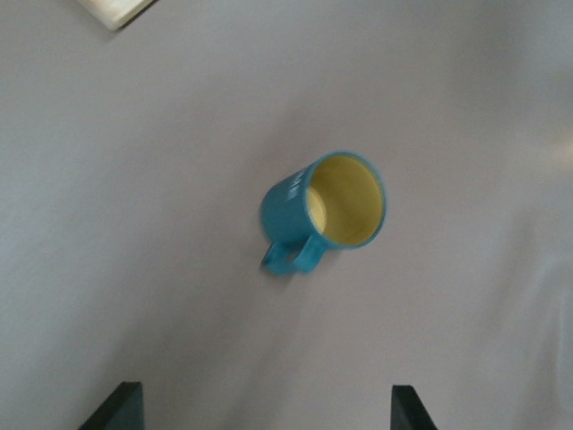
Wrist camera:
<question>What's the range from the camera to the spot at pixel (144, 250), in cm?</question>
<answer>~36 cm</answer>
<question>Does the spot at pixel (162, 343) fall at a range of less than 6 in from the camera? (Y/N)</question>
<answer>N</answer>
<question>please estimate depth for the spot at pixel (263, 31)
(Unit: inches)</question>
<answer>~18 in</answer>
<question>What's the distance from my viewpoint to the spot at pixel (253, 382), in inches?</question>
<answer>~15 in</answer>
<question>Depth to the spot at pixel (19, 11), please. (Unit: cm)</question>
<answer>~34 cm</answer>
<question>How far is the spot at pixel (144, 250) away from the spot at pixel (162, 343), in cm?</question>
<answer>~8 cm</answer>
